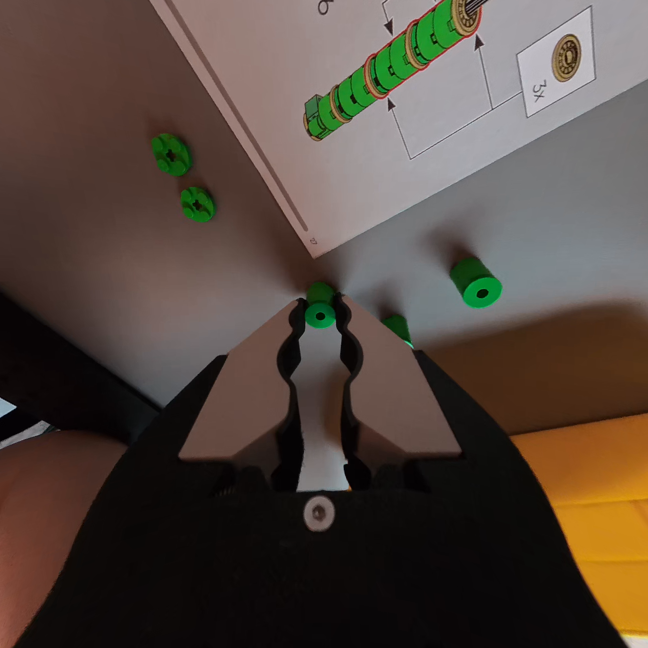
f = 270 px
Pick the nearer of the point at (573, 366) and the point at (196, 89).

point at (196, 89)

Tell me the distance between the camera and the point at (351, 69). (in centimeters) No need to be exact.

10

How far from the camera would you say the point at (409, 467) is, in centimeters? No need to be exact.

6

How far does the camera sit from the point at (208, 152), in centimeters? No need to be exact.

12

